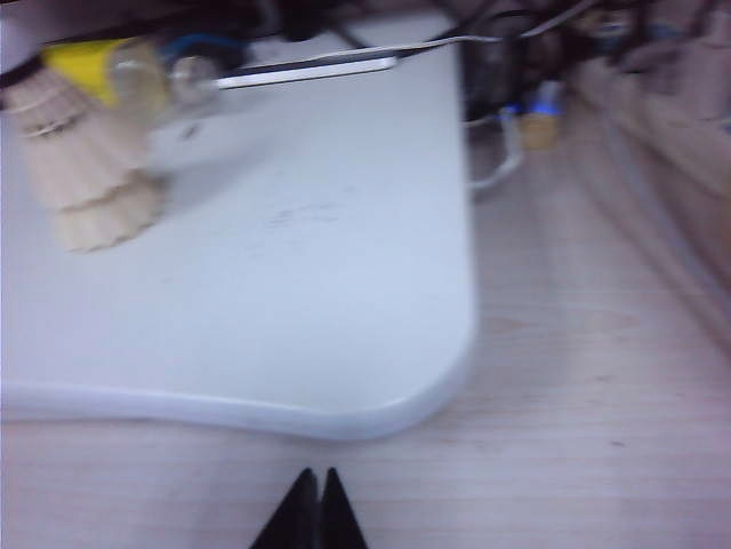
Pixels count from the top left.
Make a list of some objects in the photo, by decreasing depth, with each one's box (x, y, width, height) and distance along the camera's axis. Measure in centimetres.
white cable: [302, 0, 297, 62], 45.9 cm
white cable: [601, 78, 130, 242], 33.5 cm
white cable: [472, 108, 51, 84], 32.7 cm
white feather shuttlecock: [51, 172, 112, 80], 28.5 cm
white feather shuttlecock: [5, 67, 140, 143], 26.0 cm

